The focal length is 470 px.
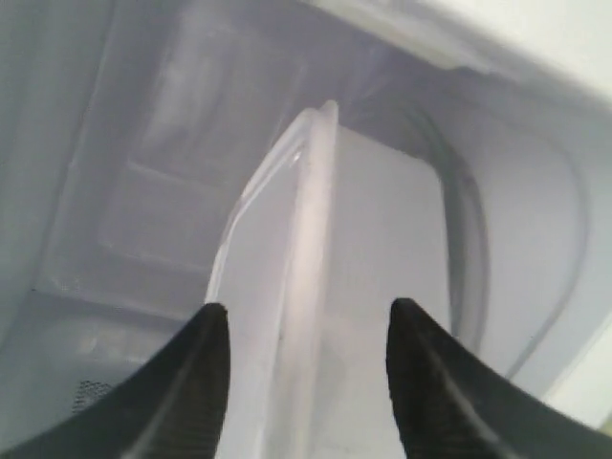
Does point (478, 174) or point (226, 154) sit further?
point (226, 154)

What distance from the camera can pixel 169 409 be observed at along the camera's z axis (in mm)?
73

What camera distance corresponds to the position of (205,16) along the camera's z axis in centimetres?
36.1

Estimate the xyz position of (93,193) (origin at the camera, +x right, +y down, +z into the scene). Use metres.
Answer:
(-0.180, -0.014, 0.404)

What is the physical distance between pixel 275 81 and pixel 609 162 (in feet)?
0.94

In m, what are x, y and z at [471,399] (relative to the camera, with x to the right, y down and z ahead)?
(0.026, 0.030, 0.074)

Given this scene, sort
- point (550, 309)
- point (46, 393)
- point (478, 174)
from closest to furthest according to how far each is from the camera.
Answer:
point (550, 309) < point (478, 174) < point (46, 393)

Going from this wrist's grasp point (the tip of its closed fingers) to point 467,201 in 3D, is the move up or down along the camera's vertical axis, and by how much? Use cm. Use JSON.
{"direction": "up", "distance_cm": 3.7}

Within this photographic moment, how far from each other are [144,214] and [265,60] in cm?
17.1

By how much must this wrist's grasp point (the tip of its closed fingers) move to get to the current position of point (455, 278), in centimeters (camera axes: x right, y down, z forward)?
(6.2, -0.4, 7.9)

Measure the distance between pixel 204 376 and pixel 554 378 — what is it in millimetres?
116

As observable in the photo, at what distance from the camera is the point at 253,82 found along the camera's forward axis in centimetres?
38.6

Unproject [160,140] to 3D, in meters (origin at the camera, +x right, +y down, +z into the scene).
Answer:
(-0.121, -0.058, 0.398)

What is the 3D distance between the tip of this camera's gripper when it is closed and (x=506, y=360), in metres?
0.08

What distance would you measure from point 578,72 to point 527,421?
7.4 centimetres

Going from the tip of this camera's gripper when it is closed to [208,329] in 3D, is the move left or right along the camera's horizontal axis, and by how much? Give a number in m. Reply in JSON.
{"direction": "left", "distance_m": 0.022}

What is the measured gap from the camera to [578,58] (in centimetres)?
10.0

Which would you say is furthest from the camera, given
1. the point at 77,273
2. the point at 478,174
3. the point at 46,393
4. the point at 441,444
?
the point at 77,273

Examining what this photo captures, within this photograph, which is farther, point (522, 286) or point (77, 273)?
point (77, 273)

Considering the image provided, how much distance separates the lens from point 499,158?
195 mm

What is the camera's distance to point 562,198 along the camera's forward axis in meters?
0.16

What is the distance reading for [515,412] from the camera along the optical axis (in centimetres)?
7.0

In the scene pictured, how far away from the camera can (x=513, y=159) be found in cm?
18.7

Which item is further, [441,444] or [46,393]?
[46,393]

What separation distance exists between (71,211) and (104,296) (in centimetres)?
8.4

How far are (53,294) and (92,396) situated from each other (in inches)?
4.00

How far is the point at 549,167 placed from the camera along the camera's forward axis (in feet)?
0.55
